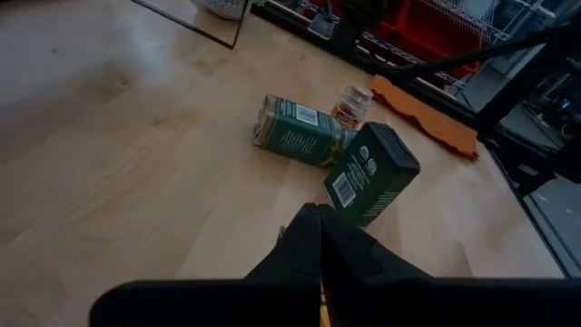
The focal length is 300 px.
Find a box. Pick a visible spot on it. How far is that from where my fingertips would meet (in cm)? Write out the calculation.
Where the fingertips would meet: at (319, 217), depth ~ 11.0 cm
Box: at (376, 168), depth ~ 24.1 cm
Forward = object depth - fingertip depth = 24.1 - 11.0 = 13.1 cm
Right of the fingertips ~ 5.8 cm
Down from the fingertips ~ -1.7 cm
Distance = sqrt(forward**2 + right**2 + down**2) = sqrt(13.1**2 + 5.8**2 + (-1.7)**2) = 14.4 cm
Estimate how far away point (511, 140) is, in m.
0.649
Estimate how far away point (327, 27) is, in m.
0.657
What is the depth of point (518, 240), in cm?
38.4
